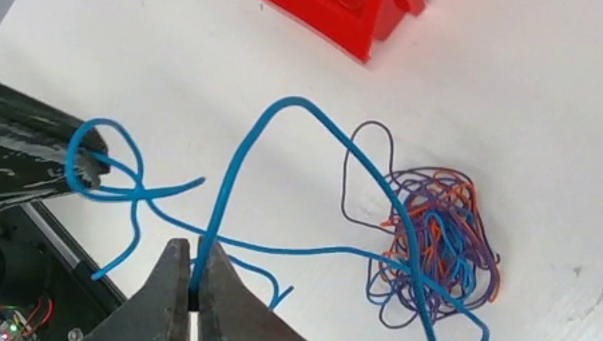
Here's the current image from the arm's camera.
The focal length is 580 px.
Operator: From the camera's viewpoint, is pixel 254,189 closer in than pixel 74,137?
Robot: no
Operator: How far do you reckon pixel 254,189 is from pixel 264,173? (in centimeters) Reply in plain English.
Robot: About 1.5 cm, straight-line.
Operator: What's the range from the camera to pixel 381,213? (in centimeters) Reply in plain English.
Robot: Estimated at 42.9 cm.
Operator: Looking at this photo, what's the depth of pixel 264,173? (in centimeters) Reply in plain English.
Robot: Depth: 46.6 cm.
